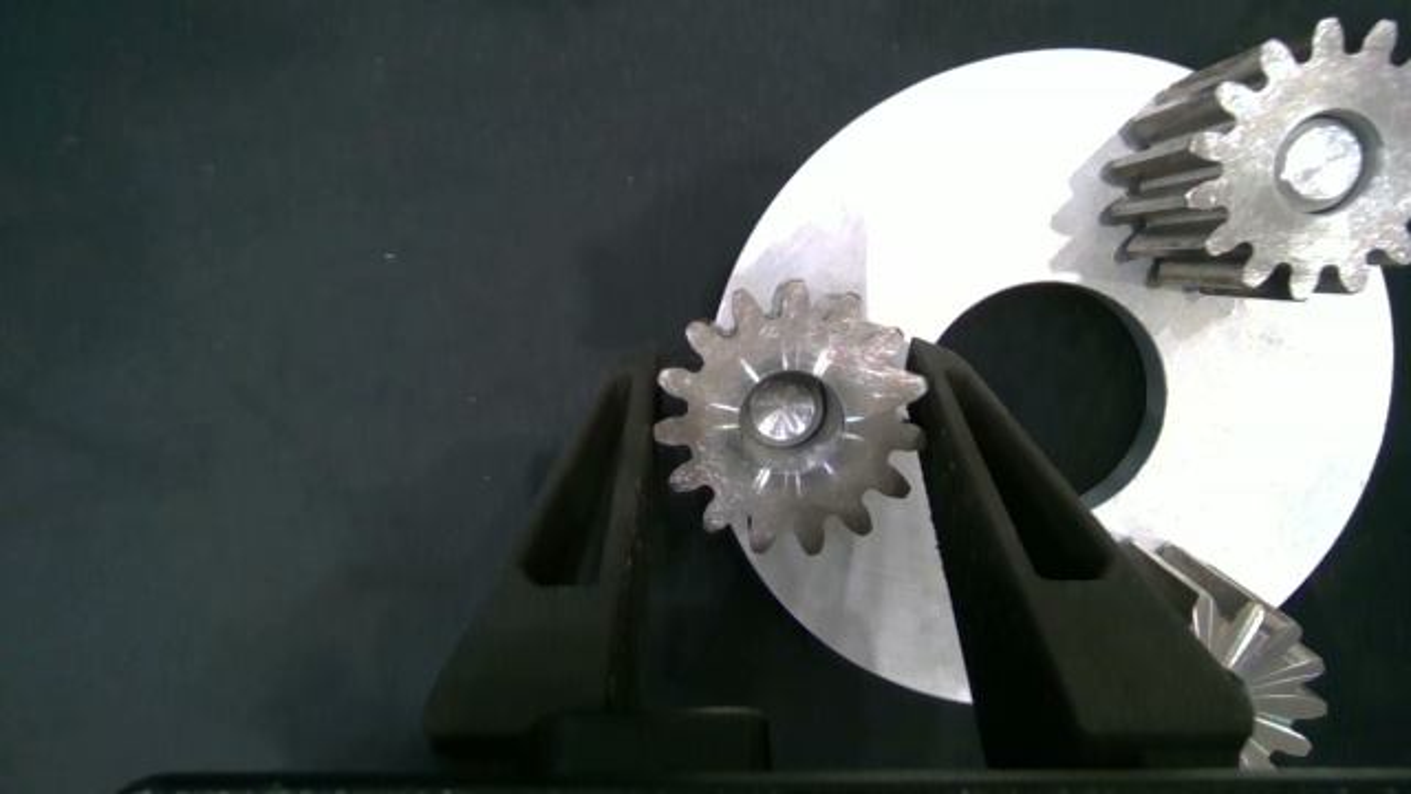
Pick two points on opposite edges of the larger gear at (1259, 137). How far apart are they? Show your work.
Physical size ≈ 3.7 cm
Edges: (1259, 49), (1259, 292)
Apparent size = 292 - 49 = 243 px
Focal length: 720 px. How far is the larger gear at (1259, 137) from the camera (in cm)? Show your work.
Distance = focal length × physical size / apparent size = 720 × 3.7 / 243 = 11.0 cm
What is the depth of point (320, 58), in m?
0.151
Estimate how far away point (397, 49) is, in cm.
14.9
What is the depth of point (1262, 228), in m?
0.114
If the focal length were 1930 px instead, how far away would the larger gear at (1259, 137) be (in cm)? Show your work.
Distance = focal length × physical size / apparent size = 1930 × 3.7 / 243 = 29.4 cm
